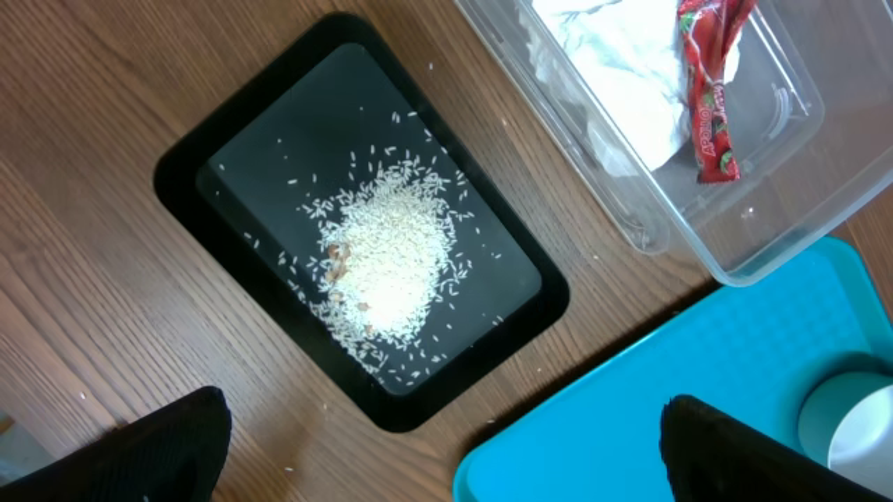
> Which way should I jog the tool to line it up with the black tray at column 281, row 144, left or right?
left
> how far forward along the gripper's pointing direction is the black tray at column 281, row 144 relative to the finger tips
27.5 cm
